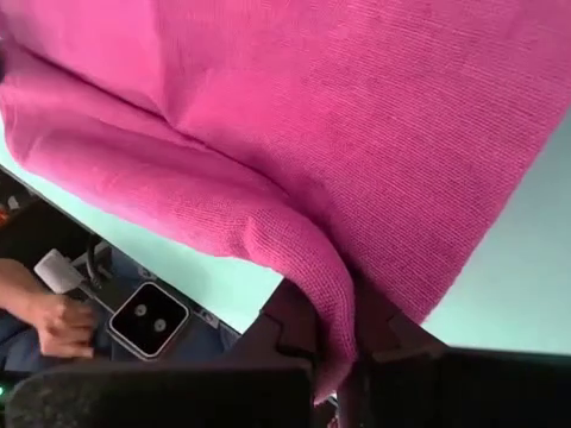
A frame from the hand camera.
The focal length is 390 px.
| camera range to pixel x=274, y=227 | 3.9 inches. |
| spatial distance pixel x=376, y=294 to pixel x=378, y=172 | 1.7 inches. |
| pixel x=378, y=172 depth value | 4.5 inches. |
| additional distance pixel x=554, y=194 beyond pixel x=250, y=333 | 2.1 inches. |
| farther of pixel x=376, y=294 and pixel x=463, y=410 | Pixel x=376, y=294. |
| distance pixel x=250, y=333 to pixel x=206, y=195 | 2.4 inches. |
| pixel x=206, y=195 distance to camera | 4.6 inches. |
